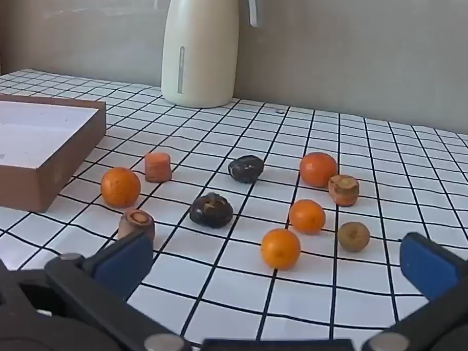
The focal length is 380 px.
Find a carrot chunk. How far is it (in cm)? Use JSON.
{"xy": [157, 166], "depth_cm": 39.0}
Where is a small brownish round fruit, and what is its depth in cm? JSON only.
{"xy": [353, 235], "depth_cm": 31.5}
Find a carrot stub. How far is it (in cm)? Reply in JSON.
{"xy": [343, 190], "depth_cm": 39.0}
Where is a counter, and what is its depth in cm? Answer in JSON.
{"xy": [441, 155], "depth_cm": 57.1}
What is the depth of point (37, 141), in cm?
42.9
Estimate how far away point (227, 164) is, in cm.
45.8
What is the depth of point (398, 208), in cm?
40.3
